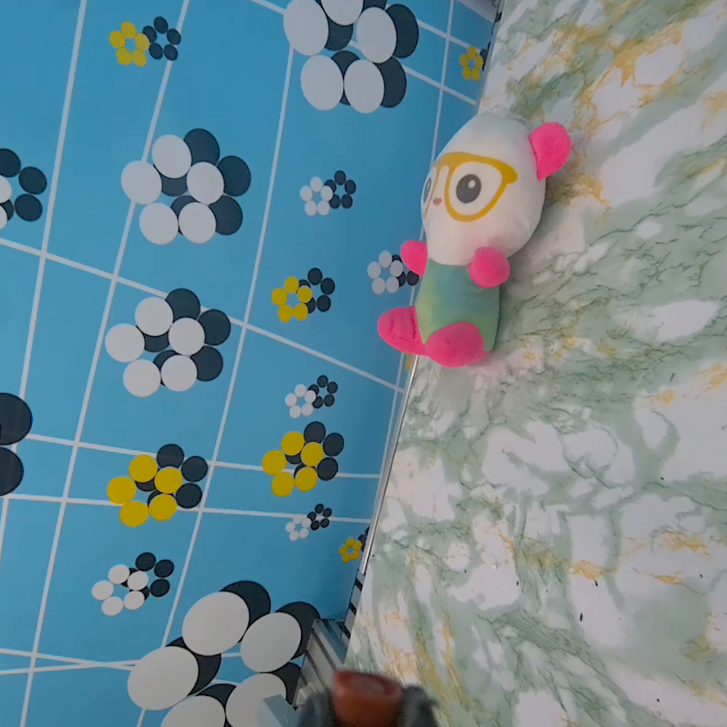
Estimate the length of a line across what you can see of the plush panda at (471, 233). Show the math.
Real size ≈ 8.3 cm
Endpoints: (421, 214), (515, 251)
Apparent size = sqrt((515 - 421)^2 + (251 - 214)^2) = 101 px
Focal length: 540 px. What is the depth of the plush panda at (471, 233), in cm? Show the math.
Depth = focal length * real size / apparent size = 540 * 8.3 / 101 = 44.4 cm
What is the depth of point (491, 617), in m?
0.440
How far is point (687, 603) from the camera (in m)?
0.310
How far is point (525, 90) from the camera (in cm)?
49.4
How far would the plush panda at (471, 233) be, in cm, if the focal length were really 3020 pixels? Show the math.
Depth = focal length * real size / apparent size = 3020 * 8.3 / 101 = 248.2 cm
